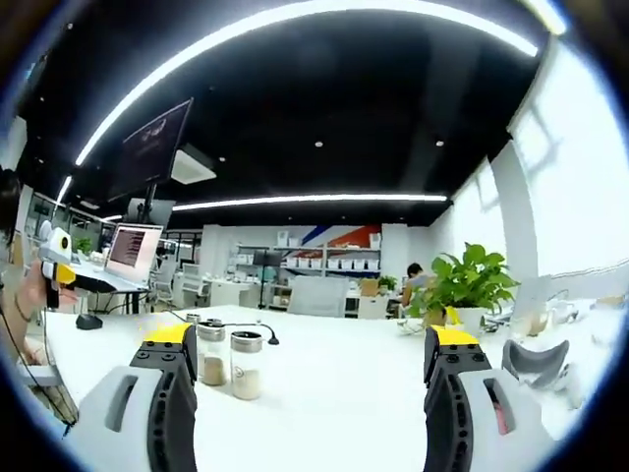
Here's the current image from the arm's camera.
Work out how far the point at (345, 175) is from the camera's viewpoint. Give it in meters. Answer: 3.41 m.
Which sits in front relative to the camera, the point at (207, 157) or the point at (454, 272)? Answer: The point at (454, 272).
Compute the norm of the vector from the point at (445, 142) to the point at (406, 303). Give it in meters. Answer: 2.23 m.
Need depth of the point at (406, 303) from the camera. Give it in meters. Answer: 2.37 m.
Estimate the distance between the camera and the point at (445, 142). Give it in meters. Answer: 2.18 m.
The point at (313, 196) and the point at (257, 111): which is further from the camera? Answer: The point at (313, 196).
